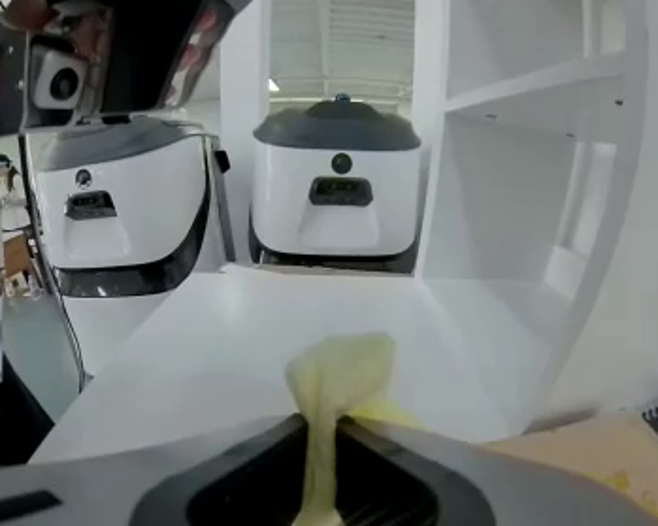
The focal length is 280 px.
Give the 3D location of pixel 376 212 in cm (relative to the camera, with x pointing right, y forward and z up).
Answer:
(12.9, 77.3, 14.0)

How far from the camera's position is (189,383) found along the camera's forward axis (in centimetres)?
21.9

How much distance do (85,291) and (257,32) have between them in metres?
1.381

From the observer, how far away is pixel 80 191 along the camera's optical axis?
1.992 ft

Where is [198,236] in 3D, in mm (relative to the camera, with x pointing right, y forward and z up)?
(-409, 851, 87)

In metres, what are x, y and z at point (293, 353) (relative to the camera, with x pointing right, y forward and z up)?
(-0.036, 0.272, -0.090)

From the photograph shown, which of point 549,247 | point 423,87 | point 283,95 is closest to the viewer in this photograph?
point 549,247

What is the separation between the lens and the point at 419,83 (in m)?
1.169

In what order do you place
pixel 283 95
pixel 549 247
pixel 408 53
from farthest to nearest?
1. pixel 283 95
2. pixel 408 53
3. pixel 549 247

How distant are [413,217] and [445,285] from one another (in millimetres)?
458

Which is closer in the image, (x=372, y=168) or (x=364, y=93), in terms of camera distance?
(x=372, y=168)

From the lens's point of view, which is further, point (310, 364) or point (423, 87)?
point (423, 87)

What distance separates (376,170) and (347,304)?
48.5 centimetres

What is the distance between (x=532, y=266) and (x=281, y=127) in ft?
2.158

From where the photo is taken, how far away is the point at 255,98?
51.69 inches

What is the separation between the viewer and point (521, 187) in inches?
14.25

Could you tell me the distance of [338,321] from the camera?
0.328 metres

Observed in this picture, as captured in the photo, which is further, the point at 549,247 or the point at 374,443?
the point at 549,247

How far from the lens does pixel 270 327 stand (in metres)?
0.310

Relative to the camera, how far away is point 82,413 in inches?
6.53

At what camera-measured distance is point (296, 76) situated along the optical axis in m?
4.268

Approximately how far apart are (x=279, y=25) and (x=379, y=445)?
3757 mm

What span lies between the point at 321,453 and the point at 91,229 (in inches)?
34.24
